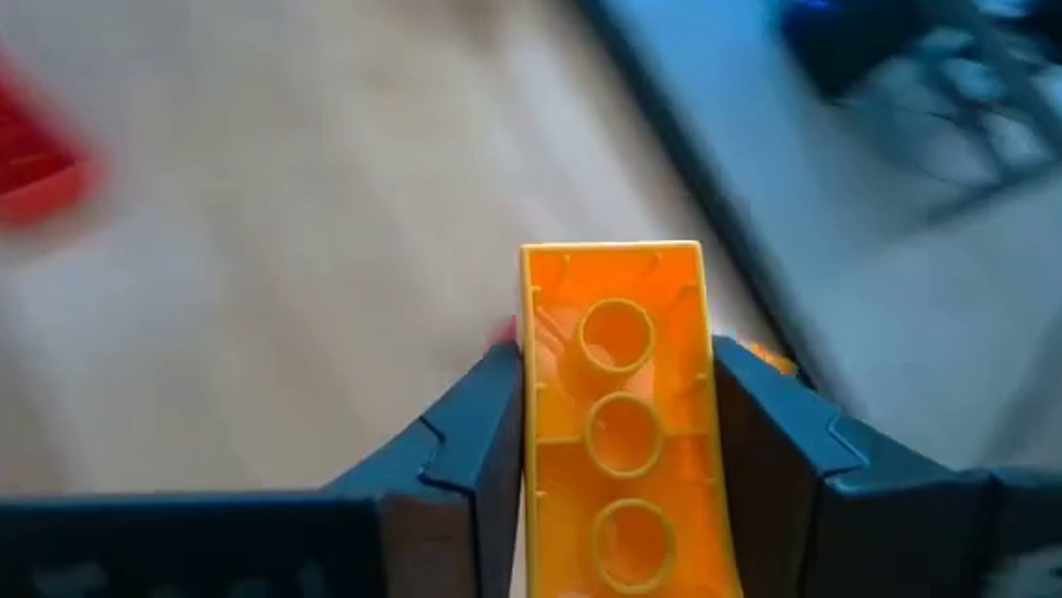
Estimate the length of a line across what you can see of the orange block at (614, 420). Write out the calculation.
Actual size ≈ 2.9 cm
Endpoints: (527, 424), (716, 417)
Size in the image = sqrt((716 - 527)^2 + (424 - 417)^2) = 189 px
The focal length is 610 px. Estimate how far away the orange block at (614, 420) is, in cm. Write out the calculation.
Depth = focal length * actual size / size in the image = 610 * 2.9 / 189 = 9.4 cm
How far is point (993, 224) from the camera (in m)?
2.005
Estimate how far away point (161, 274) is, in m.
0.209
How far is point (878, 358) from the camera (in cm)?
137.6
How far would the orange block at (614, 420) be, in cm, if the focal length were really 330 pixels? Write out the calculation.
Depth = focal length * actual size / size in the image = 330 * 2.9 / 189 = 5.1 cm
